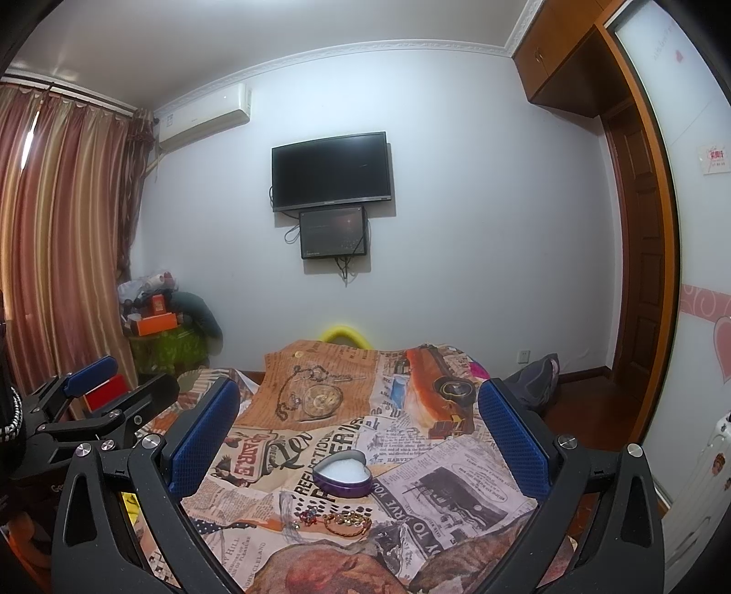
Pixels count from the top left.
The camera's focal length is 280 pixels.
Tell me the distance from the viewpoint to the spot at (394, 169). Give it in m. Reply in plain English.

Depth: 1.53 metres.

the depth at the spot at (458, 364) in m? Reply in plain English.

About 0.92 metres from the camera.

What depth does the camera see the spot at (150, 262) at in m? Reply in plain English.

About 1.85 metres from the camera.

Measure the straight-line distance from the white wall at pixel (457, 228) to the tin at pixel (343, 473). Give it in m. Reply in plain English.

That's roughly 1.47 metres.

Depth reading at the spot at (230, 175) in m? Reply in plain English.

1.67 metres or so.

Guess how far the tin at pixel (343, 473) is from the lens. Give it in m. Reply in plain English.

Roughly 0.41 metres from the viewpoint.

